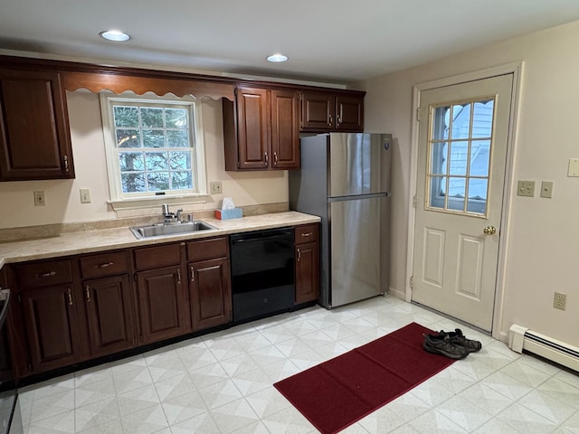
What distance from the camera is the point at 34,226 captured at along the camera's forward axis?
2.69 meters

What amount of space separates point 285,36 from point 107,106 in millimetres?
1533

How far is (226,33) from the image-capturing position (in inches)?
91.6

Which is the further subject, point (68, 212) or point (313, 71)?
point (313, 71)

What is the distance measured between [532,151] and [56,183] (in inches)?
137

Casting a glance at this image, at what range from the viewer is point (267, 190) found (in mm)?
3676

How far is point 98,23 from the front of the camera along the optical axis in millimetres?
2088

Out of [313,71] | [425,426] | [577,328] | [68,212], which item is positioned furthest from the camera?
[313,71]

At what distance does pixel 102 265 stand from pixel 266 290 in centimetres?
132

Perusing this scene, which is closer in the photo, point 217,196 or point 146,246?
point 146,246

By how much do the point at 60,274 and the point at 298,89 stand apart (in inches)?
97.1

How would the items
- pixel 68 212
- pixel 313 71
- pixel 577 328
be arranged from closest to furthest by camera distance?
1. pixel 577 328
2. pixel 68 212
3. pixel 313 71

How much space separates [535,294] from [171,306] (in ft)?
8.77

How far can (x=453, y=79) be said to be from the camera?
2912 mm

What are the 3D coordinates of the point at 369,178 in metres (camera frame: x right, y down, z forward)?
(0.75, -0.36, 3.36)

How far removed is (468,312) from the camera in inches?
119

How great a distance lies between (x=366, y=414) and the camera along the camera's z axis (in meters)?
2.02

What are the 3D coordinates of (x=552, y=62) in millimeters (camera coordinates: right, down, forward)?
(1717, -1008, 2330)

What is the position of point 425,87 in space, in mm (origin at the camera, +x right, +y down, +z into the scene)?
(1199, -1143, 3141)

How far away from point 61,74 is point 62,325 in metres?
1.70

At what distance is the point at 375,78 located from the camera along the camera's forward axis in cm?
364

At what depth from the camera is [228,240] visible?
9.49 feet
